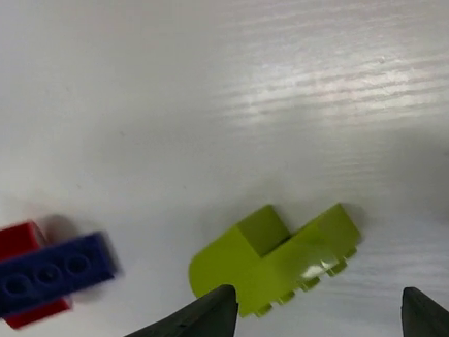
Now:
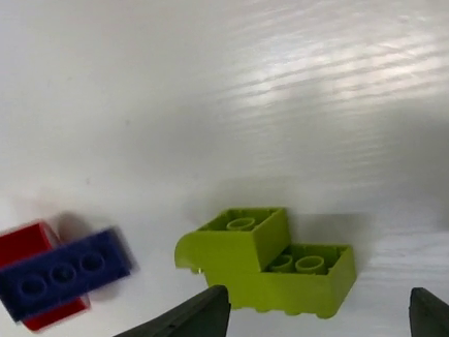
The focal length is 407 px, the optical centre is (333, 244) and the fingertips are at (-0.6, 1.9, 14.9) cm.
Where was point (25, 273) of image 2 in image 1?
[11, 271]
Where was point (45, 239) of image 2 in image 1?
[33, 239]
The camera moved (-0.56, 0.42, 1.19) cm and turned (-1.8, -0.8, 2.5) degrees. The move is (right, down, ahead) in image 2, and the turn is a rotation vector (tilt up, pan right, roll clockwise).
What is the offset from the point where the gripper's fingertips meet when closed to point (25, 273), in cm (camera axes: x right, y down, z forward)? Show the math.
Match in image 1: (11, 271)
Lens distortion: small
Without the rotation = (11, 271) rotated by (1.8, 0.8, -2.5) degrees = (22, 272)
Parallax in x = 22 - 25 = -3 px, too small to triangulate
Depth ≈ 22.3 cm
Right of the camera ≈ -17.2 cm
Down from the camera ≈ 1.6 cm
From the fingertips = (right, down, depth) - fingertips = (-17.2, 1.6, 22.3) - (-0.6, 1.9, 14.9) = (-16.6, -0.3, 7.4) cm
Between the fingers? no
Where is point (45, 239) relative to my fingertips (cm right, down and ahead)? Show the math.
Match in image 1: (33, 239)
Lens distortion: small
Without the rotation = (33, 239) rotated by (1.8, 0.8, -2.5) degrees = (41, 239)
Parallax in x = 41 - 45 = -4 px, too small to triangulate
Depth ≈ 23.2 cm
Right of the camera ≈ -16.6 cm
Down from the camera ≈ -0.3 cm
From the fingertips = (right, down, depth) - fingertips = (-16.6, -0.3, 23.2) - (-0.6, 1.9, 14.9) = (-16.0, -2.2, 8.3) cm
Between the fingers? no
